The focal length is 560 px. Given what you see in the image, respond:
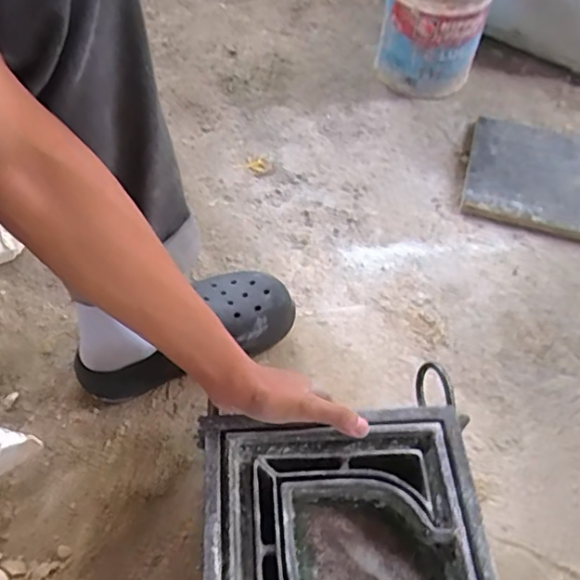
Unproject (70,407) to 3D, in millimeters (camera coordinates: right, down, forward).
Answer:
(-270, 145, 662)

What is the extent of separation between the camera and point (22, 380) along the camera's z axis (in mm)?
685

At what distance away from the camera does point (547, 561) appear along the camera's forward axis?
0.583 meters

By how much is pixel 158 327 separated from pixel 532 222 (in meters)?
0.680

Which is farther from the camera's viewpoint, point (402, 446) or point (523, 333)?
point (523, 333)

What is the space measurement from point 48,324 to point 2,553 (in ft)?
0.959

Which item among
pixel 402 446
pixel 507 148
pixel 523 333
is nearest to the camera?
pixel 402 446

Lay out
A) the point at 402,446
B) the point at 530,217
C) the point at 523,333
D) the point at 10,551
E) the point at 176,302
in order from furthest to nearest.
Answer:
1. the point at 530,217
2. the point at 523,333
3. the point at 10,551
4. the point at 402,446
5. the point at 176,302

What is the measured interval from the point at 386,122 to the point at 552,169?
11.44 inches

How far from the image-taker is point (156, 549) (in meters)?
0.568

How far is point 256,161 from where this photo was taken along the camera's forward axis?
36.82 inches

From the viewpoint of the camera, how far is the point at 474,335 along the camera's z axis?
0.750 m

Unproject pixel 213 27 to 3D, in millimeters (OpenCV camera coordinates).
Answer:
(-164, -559, 1192)

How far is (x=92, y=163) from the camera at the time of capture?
0.369m

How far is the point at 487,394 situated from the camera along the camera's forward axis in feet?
2.299

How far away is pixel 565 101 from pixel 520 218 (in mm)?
440

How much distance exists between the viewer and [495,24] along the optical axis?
3.884 feet

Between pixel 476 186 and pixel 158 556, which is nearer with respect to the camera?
pixel 158 556

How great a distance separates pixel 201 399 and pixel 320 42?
856 millimetres

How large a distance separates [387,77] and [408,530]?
0.857m

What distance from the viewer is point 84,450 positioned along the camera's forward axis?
2.066ft

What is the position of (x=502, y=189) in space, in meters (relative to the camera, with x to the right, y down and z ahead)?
(0.339, -0.160, 0.922)

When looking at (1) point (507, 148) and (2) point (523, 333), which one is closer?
(2) point (523, 333)
